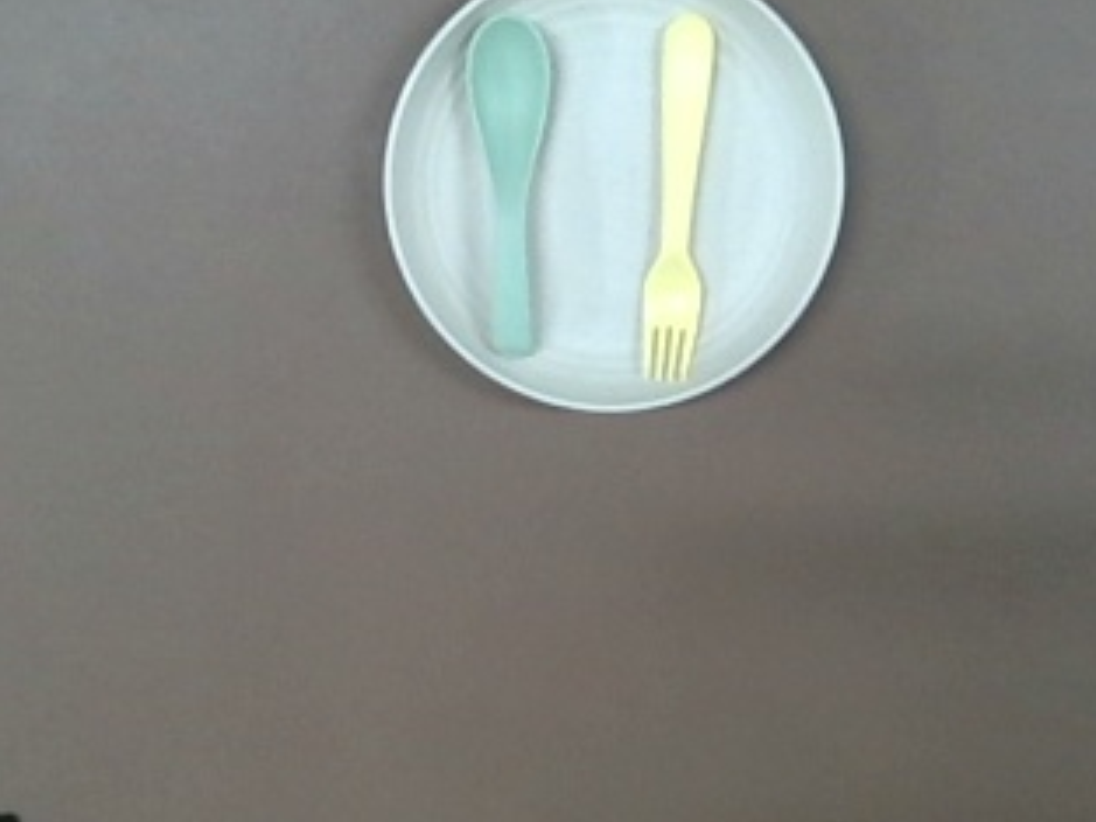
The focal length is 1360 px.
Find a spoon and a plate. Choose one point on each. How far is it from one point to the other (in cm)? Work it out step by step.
Spoon: pixel (512, 78), depth ≈ 59.5 cm
Plate: pixel (768, 204), depth ≈ 60.9 cm
Offset across the image ≈ 12.6 cm
Depth offset = 60.9 - 59.5 = 1.4 cm
Distance = √(offset across the image² + depth offset²) = √(12.6² + 1.4²) = 12.7 cm
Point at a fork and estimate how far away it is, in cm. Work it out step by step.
Location: (691, 47)
Opposite edges: (668, 383), (685, 16)
Apparent span = √((685 - 668)² + (383 - 16)²) = 367 px
Actual span ≈ 16.2 cm
Depth = focal length × actual span / apparent span = 1360 × 16.2 / 367 = 60.0 cm
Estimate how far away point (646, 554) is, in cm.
63.4
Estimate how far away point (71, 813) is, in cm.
65.8
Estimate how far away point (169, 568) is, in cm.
64.0
